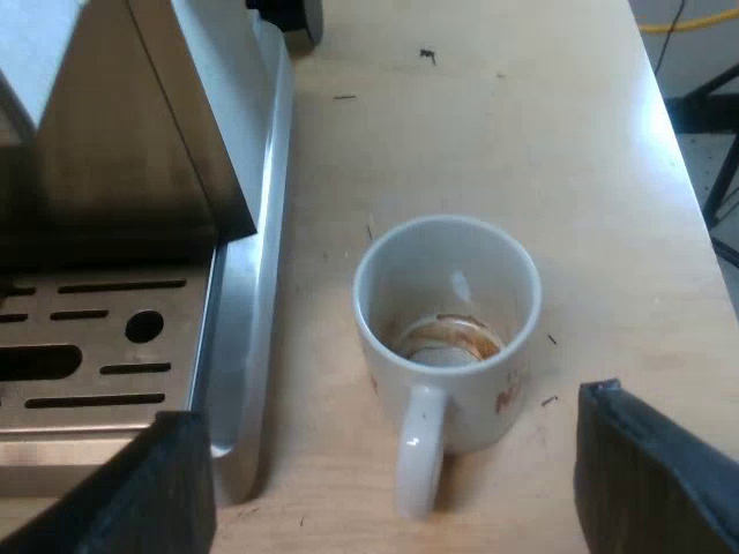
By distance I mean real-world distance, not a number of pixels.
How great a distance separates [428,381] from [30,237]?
0.790 feet

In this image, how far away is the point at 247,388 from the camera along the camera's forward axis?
0.337m

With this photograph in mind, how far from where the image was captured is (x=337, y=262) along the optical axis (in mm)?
433

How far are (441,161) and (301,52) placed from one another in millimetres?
158

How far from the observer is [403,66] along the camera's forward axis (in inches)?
20.83

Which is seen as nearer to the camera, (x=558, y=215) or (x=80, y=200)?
(x=80, y=200)

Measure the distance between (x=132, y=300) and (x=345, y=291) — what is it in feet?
0.399

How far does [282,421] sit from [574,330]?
0.554 ft

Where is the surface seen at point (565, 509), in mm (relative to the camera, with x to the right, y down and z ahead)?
(89, 106, 343)

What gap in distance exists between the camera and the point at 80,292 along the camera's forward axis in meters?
0.365

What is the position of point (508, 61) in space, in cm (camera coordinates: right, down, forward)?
(9.5, -16.8, 52.3)

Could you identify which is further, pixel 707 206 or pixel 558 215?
pixel 707 206

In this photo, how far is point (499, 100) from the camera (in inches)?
19.73

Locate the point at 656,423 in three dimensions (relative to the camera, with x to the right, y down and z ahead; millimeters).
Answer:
(37, 18, 96)

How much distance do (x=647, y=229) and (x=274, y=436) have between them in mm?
252

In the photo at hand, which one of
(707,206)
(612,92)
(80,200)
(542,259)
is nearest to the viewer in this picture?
(80,200)

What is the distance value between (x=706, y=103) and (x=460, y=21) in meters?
1.019

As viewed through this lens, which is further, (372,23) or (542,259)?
(372,23)

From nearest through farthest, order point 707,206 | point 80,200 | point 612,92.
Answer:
point 80,200 → point 612,92 → point 707,206

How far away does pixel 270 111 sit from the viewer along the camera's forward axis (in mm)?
436

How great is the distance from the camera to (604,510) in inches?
4.07

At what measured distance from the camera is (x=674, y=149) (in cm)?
46.4

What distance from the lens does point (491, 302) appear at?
352mm
